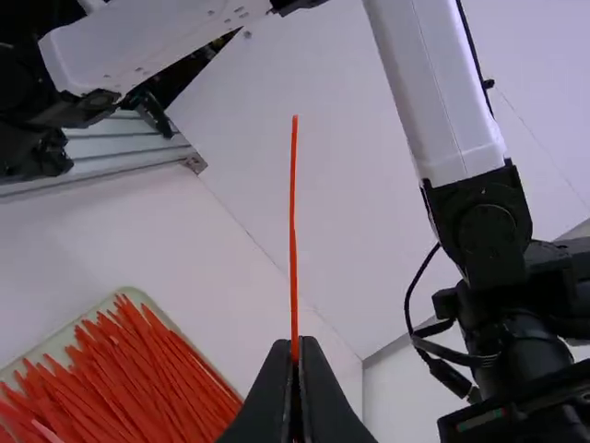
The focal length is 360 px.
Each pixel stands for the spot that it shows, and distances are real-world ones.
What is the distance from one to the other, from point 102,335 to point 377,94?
2.141 feet

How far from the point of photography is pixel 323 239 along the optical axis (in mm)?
851

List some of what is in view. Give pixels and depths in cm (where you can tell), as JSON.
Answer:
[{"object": "cable tie", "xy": [293, 232]}, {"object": "metal rail", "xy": [102, 157], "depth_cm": 55.8}]

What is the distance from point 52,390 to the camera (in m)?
0.320

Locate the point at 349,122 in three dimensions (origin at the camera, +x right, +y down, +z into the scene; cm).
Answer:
(11.5, -22.1, 77.3)

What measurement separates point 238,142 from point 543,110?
63.3 cm

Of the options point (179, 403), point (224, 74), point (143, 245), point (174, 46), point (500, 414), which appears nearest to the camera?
point (500, 414)

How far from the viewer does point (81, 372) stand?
35.1 centimetres

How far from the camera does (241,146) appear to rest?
82.7 centimetres

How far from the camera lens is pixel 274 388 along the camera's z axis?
2.64 inches

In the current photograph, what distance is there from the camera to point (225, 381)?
497 millimetres

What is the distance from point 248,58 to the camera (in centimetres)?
77.5

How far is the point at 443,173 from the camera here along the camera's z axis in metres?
0.237

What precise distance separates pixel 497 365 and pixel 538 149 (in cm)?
67.5

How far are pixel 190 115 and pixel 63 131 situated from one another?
1.129 feet

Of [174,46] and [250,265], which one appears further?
[250,265]

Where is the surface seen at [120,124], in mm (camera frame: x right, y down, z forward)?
(-322, -186, 658)

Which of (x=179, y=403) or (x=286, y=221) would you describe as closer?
(x=179, y=403)
